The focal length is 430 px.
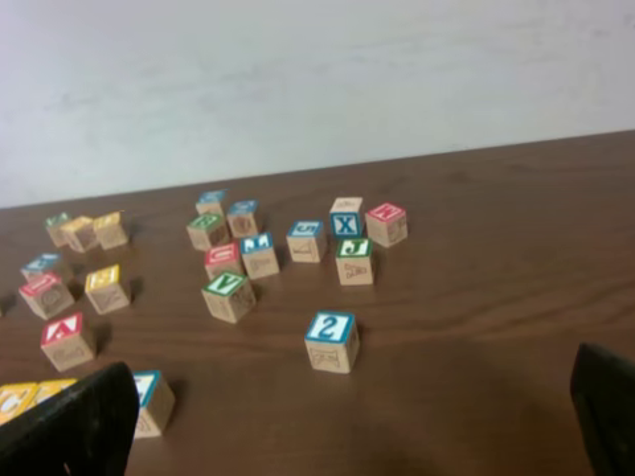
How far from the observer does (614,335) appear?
0.285 meters

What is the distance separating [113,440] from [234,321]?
288mm

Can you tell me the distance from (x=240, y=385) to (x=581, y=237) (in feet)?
1.067

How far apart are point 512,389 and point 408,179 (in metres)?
0.327

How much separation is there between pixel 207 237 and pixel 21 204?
16.99 inches

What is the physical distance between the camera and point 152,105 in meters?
0.600

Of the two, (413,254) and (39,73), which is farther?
(39,73)

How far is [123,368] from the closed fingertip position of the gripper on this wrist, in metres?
0.047

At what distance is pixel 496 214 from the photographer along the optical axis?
17.30 inches

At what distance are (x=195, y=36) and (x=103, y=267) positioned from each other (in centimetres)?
30.5

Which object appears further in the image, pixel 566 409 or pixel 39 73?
pixel 39 73

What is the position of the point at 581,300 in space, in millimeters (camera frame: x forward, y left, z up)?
(318, -204, -48)

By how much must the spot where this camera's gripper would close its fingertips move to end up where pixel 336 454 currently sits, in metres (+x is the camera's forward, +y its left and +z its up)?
(0.161, -0.006, -0.095)

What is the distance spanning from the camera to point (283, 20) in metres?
0.526

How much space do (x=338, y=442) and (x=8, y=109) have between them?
2.135ft

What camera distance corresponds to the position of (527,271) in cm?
35.7

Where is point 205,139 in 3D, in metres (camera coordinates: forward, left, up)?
(0.620, 0.158, 0.140)

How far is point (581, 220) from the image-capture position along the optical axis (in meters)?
0.405

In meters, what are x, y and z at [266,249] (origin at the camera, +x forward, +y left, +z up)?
(0.407, 0.047, -0.010)

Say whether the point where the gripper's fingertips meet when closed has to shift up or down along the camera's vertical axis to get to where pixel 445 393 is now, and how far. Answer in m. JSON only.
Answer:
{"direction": "down", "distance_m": 0.067}

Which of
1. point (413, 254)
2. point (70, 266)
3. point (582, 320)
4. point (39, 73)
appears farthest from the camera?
point (39, 73)

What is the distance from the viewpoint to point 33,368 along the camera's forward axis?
0.371 metres

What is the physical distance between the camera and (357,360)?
0.312 metres

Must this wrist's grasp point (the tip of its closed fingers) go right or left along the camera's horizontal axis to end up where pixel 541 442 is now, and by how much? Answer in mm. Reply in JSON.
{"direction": "right", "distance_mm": 122}

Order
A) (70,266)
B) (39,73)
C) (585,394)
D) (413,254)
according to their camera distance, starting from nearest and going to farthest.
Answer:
(585,394) → (413,254) → (70,266) → (39,73)

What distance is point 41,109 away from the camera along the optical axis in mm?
618
